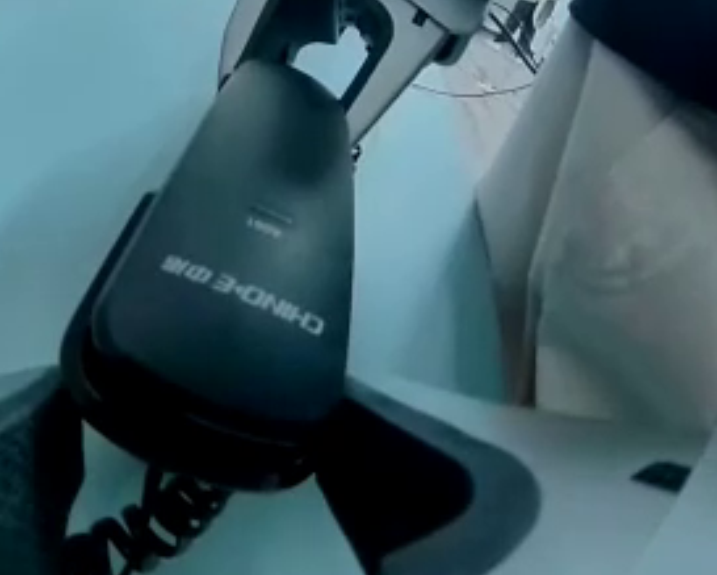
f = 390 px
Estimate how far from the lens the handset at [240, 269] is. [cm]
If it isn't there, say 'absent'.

~10.1 cm

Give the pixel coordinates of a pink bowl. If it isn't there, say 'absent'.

absent

